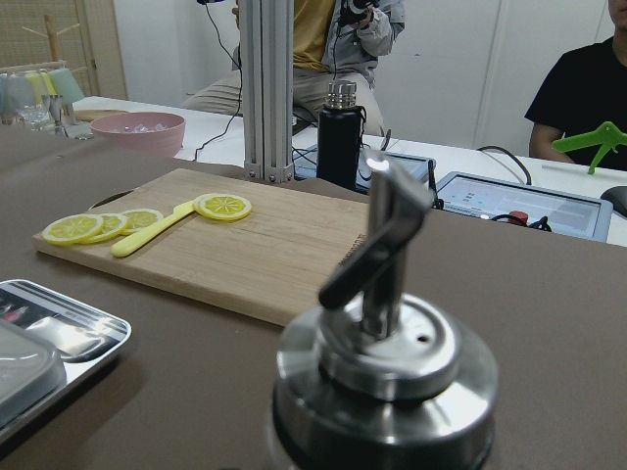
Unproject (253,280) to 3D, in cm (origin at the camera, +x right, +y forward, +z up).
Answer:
(-5.4, 39.9, -4.1)

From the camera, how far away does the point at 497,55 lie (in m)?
2.15

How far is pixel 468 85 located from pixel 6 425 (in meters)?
2.37

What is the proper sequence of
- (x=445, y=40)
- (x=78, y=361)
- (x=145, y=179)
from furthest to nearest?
(x=445, y=40), (x=145, y=179), (x=78, y=361)

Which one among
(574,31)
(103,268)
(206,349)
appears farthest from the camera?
(574,31)

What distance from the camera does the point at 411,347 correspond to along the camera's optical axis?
0.317 ft

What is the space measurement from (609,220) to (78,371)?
787 mm

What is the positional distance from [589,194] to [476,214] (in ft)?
1.16

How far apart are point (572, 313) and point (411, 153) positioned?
819 millimetres

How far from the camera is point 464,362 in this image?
0.10m

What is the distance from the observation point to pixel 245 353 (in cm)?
34.0

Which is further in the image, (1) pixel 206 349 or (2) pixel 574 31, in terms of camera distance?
(2) pixel 574 31

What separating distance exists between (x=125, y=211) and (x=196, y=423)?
29.9 centimetres

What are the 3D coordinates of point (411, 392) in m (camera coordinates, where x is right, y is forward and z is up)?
(0.019, 0.090, -0.032)

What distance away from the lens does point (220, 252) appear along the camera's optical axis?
0.44m

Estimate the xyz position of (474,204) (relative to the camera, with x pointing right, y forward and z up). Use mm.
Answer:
(283, 802, 52)

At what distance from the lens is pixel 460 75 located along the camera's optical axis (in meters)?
2.25

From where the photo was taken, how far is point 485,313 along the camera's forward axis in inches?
15.42

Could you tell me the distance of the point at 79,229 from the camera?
45.6 cm

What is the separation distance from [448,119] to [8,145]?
2.06 m

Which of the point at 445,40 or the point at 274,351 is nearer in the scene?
the point at 274,351

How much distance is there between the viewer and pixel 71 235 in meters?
0.45

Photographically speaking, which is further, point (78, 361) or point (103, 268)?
point (103, 268)
